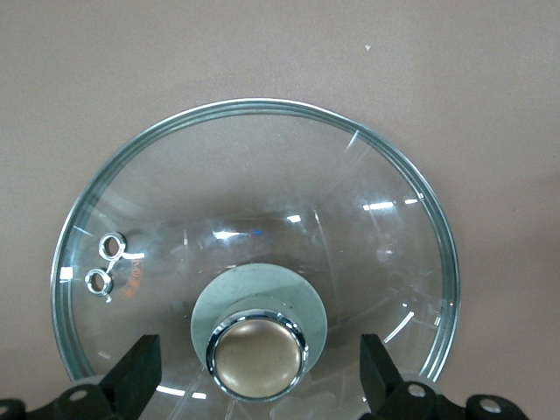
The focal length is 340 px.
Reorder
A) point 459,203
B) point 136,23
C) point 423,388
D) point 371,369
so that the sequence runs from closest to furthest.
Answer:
1. point 423,388
2. point 371,369
3. point 136,23
4. point 459,203

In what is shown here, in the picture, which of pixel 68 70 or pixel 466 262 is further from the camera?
pixel 466 262

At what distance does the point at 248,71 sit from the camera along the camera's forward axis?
190 mm

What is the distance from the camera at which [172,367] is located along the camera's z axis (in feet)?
0.684

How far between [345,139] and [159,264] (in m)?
0.132

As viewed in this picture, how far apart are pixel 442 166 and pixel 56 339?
0.824 ft

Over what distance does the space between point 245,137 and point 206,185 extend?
36 mm

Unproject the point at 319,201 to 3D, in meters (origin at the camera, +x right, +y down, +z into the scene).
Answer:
(0.022, -0.007, 0.201)

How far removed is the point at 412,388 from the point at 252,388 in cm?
7.2

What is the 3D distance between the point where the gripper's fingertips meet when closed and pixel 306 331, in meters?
0.025

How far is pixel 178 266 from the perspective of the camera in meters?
0.201

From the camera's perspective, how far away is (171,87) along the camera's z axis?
0.189 metres

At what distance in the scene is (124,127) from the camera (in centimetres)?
19.0

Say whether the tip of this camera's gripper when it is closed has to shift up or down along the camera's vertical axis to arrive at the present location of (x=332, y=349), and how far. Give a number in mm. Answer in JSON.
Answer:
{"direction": "down", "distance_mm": 23}

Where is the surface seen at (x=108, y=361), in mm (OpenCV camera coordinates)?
(-107, 90, 205)

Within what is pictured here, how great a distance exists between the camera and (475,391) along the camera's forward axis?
223 mm

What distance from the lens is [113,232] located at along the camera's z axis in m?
0.196

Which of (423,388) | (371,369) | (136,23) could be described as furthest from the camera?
(136,23)

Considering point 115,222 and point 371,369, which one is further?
point 115,222

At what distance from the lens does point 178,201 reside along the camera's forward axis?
0.644 feet

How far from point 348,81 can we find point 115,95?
132 mm

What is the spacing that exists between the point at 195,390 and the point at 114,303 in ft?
0.244

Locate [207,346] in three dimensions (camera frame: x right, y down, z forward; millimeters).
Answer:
(-33, 58, 149)

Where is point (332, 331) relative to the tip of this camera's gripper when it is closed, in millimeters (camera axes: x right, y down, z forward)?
(42, 11, 47)

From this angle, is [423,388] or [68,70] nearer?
[423,388]

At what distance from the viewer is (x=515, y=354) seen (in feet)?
0.727

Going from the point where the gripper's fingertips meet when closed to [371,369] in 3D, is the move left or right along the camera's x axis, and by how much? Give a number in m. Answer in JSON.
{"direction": "right", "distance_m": 0.044}
